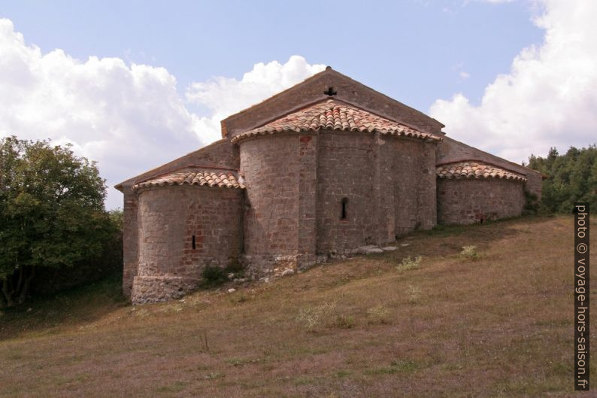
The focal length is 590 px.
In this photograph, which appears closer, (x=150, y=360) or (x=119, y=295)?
(x=150, y=360)

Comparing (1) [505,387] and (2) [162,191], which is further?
(2) [162,191]

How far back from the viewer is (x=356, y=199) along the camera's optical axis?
20.4 metres

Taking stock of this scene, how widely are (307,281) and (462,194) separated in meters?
8.12

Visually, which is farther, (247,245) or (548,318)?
(247,245)

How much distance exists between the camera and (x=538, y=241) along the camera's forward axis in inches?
766

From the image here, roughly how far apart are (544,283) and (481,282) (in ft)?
4.98

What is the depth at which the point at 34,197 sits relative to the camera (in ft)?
80.9

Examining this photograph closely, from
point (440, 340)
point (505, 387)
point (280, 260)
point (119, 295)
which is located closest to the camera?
point (505, 387)

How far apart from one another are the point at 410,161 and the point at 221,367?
539 inches

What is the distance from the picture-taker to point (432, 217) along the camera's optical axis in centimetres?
2236

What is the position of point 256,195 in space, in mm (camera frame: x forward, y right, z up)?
(20891, -1510, 134)

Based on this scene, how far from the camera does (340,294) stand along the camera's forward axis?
52.3 feet

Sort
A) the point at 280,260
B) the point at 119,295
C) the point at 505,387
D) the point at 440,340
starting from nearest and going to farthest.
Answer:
the point at 505,387, the point at 440,340, the point at 280,260, the point at 119,295

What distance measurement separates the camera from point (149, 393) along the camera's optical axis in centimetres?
891

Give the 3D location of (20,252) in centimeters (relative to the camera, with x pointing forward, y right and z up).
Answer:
(2430, -1149, -221)

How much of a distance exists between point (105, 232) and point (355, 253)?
1251 cm

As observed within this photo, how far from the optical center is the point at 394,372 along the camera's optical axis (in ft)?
29.5

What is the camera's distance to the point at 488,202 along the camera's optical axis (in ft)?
74.9

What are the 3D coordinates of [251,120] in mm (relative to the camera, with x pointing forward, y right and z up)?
(23156, -1851, 3081)

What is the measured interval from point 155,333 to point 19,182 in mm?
14178

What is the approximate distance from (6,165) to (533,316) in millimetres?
22558

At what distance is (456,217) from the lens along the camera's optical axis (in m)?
22.9
